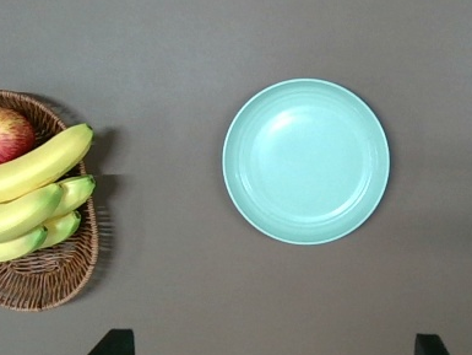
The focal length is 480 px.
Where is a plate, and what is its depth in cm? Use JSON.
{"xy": [305, 150], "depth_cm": 58.0}
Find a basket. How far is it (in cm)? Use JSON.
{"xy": [38, 280], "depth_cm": 61.5}
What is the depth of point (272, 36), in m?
0.57
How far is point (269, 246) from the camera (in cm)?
60.5
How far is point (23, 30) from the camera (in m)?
0.58
